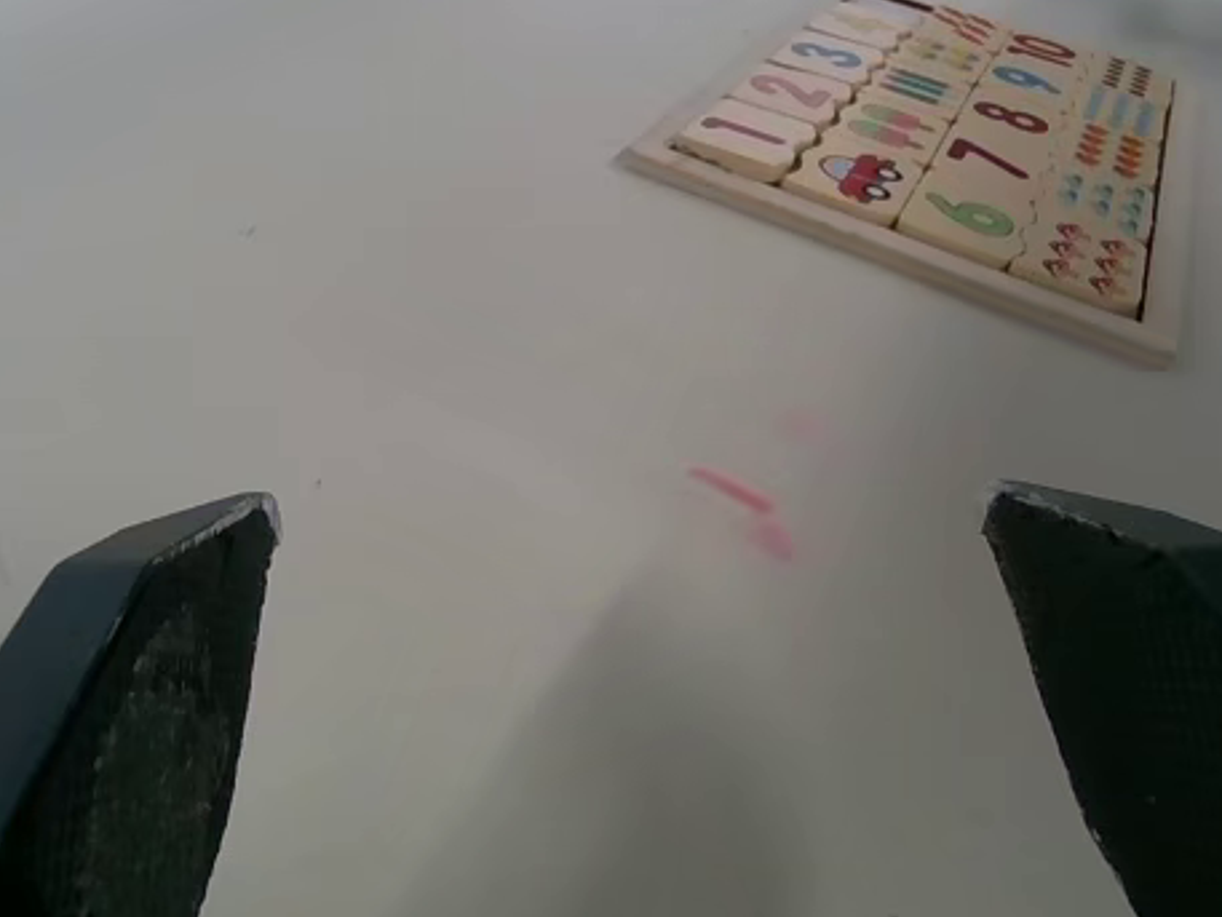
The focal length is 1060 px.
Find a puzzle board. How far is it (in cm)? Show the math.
Pixel: (966, 148)
Edges: (745, 61), (1187, 230)
Size in pixels = √((1187 − 745)² + (230 − 61)²) = 473 px
Physical size ≈ 12.7 cm
Distance from the camera = focal length × physical size / size in pixels = 1060 × 12.7 / 473 = 28.5 cm
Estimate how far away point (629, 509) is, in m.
0.16
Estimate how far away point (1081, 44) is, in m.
0.38
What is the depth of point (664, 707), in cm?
13.7
